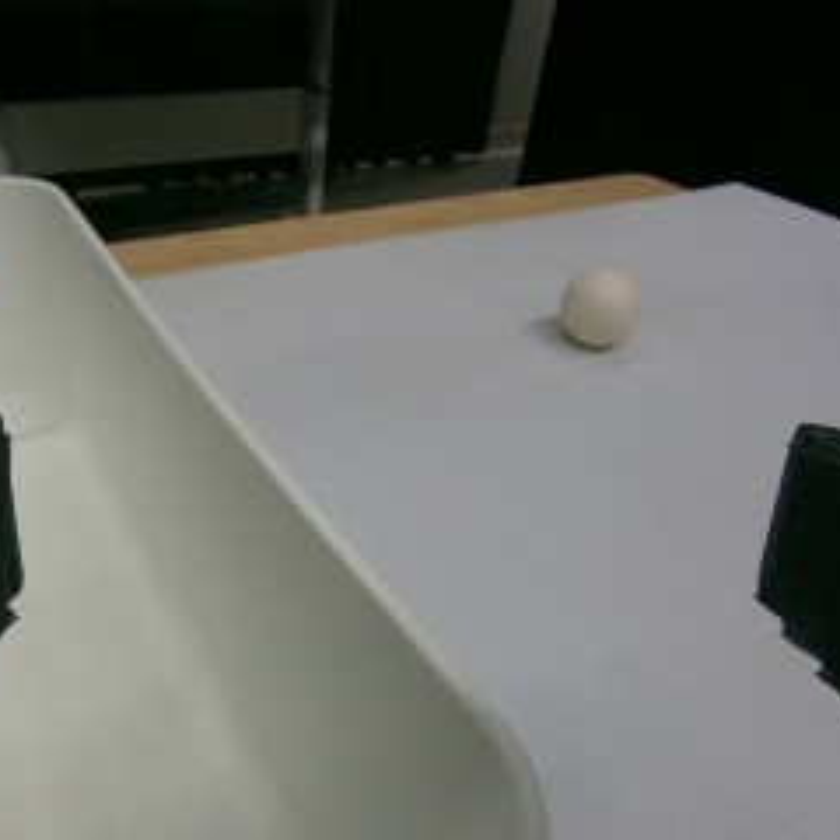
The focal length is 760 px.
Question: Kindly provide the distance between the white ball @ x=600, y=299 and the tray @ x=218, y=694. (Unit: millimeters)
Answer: About 280 millimeters.

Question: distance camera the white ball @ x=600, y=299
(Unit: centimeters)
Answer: About 38.5 centimeters.

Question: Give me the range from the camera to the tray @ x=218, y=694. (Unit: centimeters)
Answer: About 21.1 centimeters.

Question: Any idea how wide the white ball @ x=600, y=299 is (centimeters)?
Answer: About 3.8 centimeters.

